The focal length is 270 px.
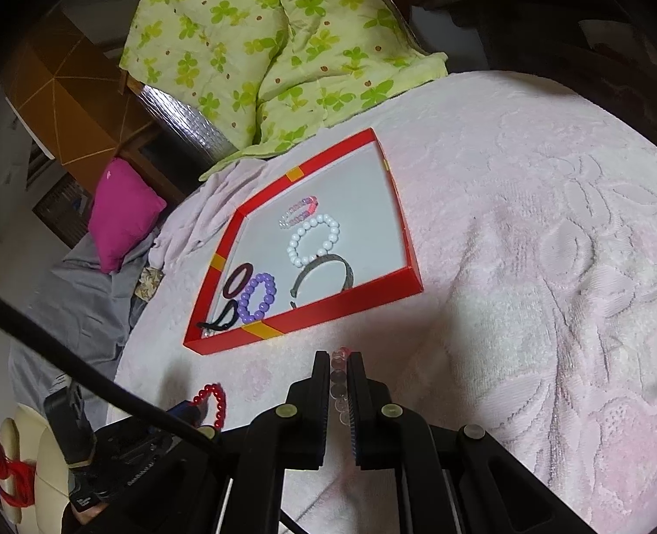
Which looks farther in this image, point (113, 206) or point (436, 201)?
point (113, 206)

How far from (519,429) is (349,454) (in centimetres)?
10.2

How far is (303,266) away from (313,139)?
1.408 ft

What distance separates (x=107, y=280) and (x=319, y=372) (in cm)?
98.5

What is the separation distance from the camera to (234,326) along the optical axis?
274 mm

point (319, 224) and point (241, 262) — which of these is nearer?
point (319, 224)

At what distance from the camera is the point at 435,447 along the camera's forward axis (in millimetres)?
57

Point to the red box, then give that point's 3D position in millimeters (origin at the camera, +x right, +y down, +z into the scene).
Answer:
[352,300], at (17, 23, 185)

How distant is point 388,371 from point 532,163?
23.0 centimetres

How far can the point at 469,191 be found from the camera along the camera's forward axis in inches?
8.32

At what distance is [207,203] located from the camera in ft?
1.99

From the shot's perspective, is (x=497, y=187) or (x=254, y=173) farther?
(x=254, y=173)

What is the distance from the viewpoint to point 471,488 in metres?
0.04

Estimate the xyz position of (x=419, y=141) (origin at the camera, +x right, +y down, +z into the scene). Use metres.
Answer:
(0.116, -0.165, 0.305)

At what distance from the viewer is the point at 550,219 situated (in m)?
0.15

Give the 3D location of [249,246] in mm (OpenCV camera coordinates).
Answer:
(-112, -30, 369)

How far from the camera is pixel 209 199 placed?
1.981 feet

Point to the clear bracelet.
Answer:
(338,380)

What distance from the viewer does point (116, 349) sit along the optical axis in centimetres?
61.1
